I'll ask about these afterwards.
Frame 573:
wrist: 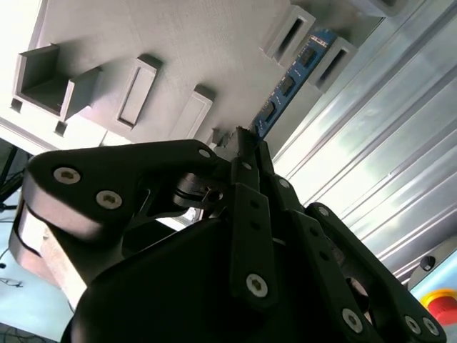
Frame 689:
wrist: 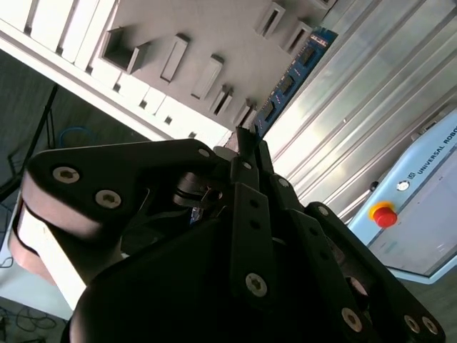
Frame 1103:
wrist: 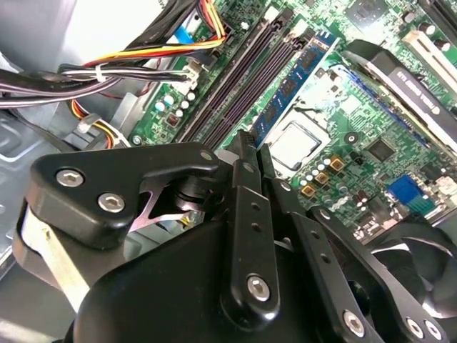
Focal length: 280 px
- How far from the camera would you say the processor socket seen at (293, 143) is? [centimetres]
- approximately 24.5cm
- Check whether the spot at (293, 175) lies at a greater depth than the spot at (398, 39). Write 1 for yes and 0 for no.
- 1
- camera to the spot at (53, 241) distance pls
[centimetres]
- approximately 7.2cm
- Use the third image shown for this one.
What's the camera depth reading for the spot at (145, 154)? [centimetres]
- approximately 9.9cm
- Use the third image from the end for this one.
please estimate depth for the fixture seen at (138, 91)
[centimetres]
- approximately 21.9cm
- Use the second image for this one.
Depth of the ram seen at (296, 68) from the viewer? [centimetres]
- approximately 15.3cm
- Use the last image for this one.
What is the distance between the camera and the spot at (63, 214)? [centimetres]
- approximately 7.0cm
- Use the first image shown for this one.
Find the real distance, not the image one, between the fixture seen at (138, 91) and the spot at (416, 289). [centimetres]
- approximately 32.9cm
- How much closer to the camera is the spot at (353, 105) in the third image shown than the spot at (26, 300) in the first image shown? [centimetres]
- 137.2cm
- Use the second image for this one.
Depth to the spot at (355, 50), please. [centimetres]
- approximately 34.0cm
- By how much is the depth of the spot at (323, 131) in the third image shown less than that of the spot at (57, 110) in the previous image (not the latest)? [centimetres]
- 102.0cm
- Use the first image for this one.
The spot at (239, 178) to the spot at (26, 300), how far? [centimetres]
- approximately 202.8cm
